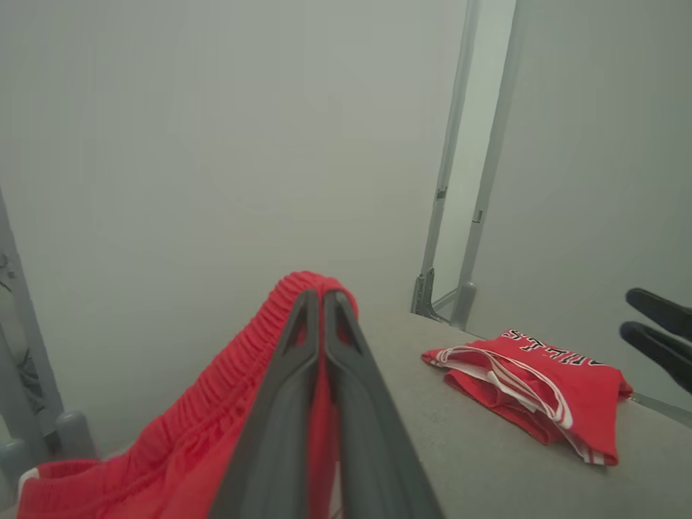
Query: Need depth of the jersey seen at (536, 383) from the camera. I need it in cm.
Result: About 41.4 cm.
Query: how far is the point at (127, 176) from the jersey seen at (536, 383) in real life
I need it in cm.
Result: About 57.9 cm.
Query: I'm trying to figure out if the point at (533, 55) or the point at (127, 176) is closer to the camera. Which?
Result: The point at (127, 176).
